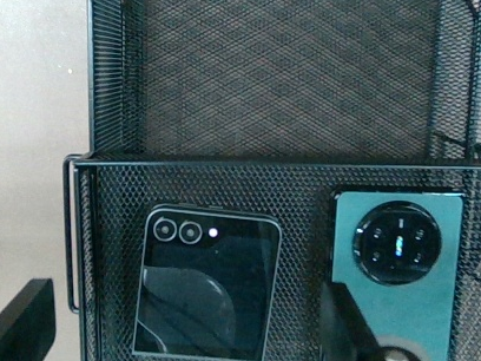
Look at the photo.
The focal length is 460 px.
**I'm about to grab the black phone at pixel x=210, y=257. How wide is it?**
I'd estimate 7.0 cm.

